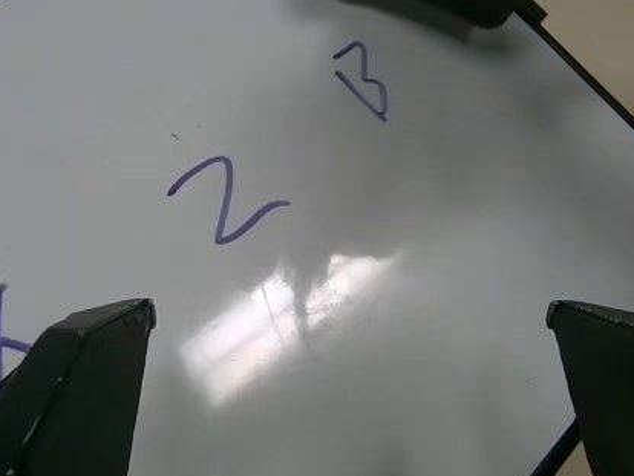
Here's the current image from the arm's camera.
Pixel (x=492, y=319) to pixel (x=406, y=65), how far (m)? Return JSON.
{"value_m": 0.093}
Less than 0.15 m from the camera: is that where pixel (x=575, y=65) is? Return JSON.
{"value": false}
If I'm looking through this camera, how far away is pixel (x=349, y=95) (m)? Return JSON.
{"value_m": 0.196}
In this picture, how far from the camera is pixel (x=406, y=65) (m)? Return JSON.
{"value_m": 0.211}
